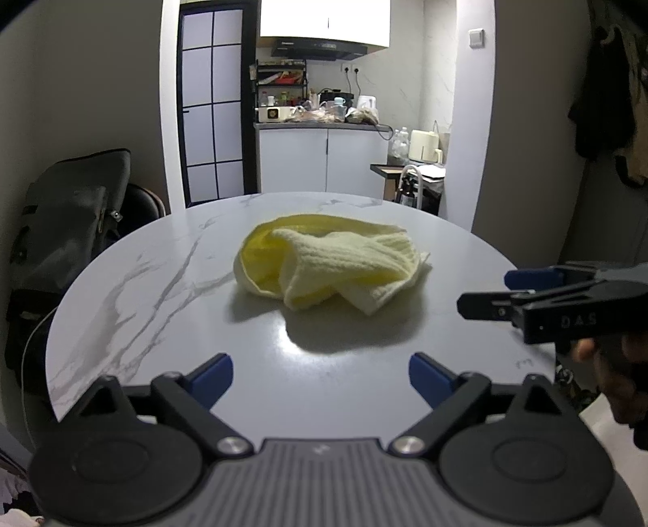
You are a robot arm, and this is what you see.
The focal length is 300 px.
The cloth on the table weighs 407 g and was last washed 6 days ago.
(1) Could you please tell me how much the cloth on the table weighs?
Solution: 407 g
(2) What's the additional depth of the pale yellow towel at (x=332, y=260) compared with the spot at (x=489, y=311), in meters?
Solution: ~0.065 meters
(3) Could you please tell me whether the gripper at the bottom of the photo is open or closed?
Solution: Open
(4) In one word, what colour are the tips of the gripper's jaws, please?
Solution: Blue
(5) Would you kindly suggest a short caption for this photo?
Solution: Gripper facing a cloth on a table
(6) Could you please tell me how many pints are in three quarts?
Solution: There are six pints in three quarts.
(7) Distance of the round white marble table at (x=162, y=292) relative to the dark bag at (x=69, y=219), in meters?
Solution: ~0.536 meters
